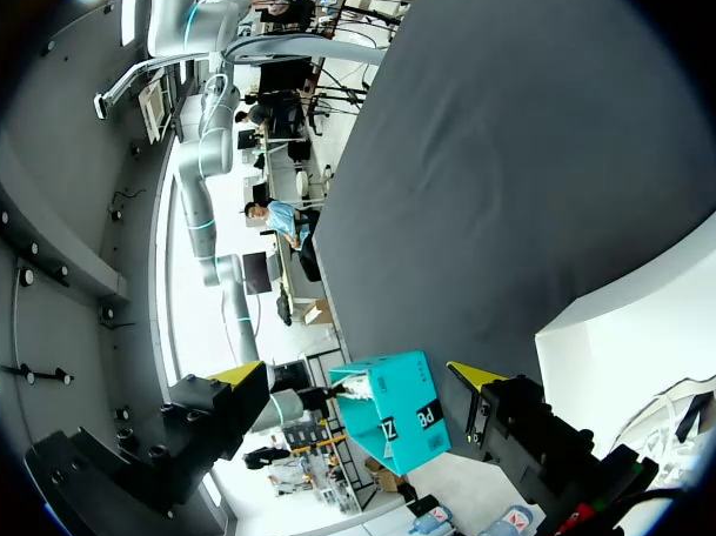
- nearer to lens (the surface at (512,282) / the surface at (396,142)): the surface at (512,282)
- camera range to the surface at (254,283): 10.6 feet
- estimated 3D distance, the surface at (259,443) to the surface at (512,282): 11.6 feet
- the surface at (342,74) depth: 7.7 feet
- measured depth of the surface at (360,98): 5.0 feet
